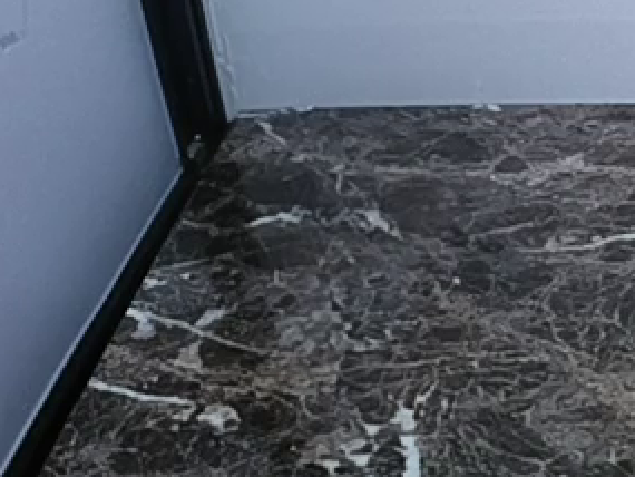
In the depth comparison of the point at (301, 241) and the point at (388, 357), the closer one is the point at (388, 357).
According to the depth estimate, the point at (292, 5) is 46.1 cm from the camera.
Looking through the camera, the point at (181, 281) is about 34.3 cm away.
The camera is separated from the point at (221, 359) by 29.9 cm.
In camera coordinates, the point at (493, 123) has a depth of 41.7 cm.
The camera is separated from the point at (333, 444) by 25.8 cm.
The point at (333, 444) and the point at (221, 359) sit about 6.4 cm from each other.
